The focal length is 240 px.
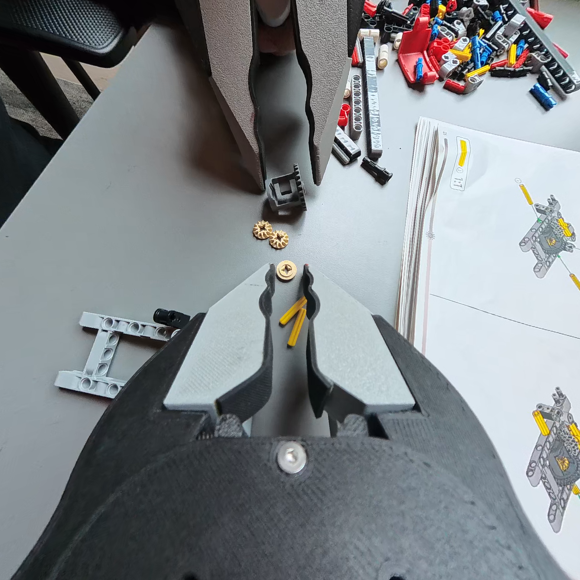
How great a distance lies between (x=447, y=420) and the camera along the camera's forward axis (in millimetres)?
61

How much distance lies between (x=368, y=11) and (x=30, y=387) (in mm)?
373

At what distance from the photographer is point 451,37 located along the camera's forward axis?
0.207 m

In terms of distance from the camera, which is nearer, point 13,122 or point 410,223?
point 410,223

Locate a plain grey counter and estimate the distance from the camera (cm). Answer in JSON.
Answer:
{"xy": [125, 188], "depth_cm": 16.8}

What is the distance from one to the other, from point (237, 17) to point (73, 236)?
0.157 meters

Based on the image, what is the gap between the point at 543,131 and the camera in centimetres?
19.3

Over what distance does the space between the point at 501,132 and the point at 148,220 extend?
0.899 feet

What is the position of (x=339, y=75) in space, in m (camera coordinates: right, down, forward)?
(0.026, -0.115, 0.131)

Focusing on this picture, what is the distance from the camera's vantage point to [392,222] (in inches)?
6.65

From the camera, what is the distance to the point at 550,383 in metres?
0.138

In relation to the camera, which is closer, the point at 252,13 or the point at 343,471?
the point at 343,471

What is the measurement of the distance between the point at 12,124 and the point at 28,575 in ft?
1.310

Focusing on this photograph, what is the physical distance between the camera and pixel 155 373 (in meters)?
0.071

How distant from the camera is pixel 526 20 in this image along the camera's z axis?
206 millimetres

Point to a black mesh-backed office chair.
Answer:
(62, 28)

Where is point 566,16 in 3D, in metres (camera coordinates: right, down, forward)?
(0.261, -0.258, 0.230)

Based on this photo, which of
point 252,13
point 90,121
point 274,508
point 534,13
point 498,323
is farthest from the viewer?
point 534,13

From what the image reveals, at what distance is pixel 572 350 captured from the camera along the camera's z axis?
0.144 meters
